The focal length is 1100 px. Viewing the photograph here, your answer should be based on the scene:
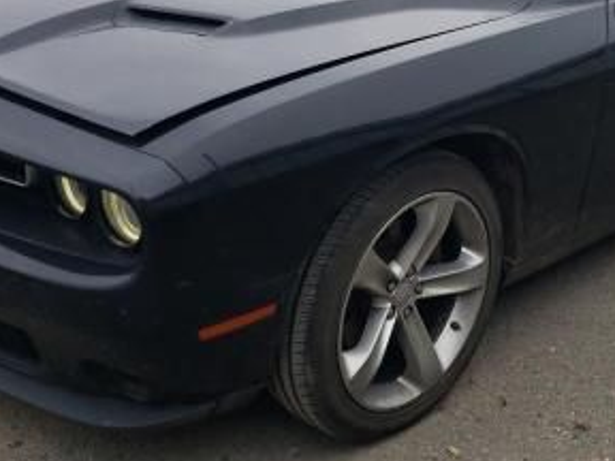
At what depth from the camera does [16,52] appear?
8.51 ft

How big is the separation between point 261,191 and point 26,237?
0.51 metres

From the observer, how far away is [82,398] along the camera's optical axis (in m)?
2.51

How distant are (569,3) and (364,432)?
1.34 m

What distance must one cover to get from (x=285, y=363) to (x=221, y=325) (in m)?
0.26

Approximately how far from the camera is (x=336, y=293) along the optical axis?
8.33 feet

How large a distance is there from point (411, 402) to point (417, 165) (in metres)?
0.65

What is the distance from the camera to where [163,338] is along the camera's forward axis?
2320mm

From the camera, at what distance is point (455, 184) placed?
2.75 metres

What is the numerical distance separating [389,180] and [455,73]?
0.35 metres

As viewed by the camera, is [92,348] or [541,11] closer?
[92,348]

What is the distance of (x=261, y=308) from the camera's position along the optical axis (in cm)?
242

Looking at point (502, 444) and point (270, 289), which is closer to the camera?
point (270, 289)

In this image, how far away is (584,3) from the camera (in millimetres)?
3108

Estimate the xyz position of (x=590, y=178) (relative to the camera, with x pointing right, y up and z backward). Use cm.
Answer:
(84, 15, -321)

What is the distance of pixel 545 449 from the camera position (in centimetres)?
287

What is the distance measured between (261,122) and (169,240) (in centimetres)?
32

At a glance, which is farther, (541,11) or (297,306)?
(541,11)

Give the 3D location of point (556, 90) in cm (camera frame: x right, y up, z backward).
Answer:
(68, 38, -295)

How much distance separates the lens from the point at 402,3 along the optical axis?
9.68 ft

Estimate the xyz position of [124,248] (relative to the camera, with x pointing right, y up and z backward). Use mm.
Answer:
(-371, -34, -2302)
